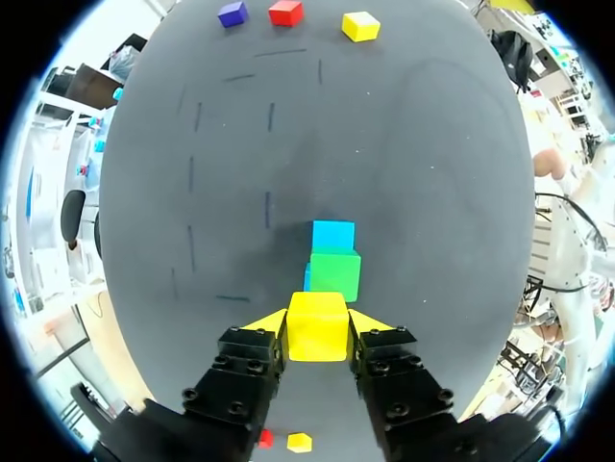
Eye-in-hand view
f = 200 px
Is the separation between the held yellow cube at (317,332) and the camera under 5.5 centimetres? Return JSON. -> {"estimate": false}
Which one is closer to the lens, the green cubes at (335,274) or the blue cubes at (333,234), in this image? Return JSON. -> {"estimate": "green cubes"}
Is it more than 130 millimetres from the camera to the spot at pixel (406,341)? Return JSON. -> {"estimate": false}
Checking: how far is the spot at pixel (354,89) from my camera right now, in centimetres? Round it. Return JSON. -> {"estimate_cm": 16}
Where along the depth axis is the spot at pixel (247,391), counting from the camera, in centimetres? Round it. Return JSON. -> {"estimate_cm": 5}
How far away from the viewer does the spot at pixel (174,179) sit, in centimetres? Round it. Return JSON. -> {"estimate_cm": 17}
